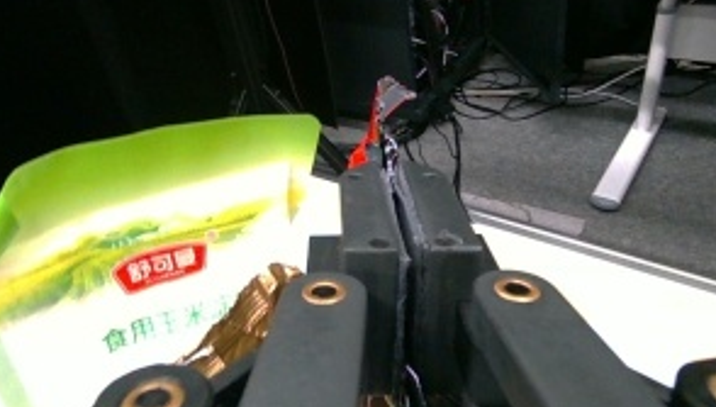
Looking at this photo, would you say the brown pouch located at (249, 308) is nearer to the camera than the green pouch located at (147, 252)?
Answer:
yes
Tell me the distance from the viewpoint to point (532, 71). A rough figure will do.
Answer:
176 centimetres
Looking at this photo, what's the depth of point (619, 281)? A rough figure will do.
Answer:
39 centimetres
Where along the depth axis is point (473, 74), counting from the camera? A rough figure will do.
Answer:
200 centimetres
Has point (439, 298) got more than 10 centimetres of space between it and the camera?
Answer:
no
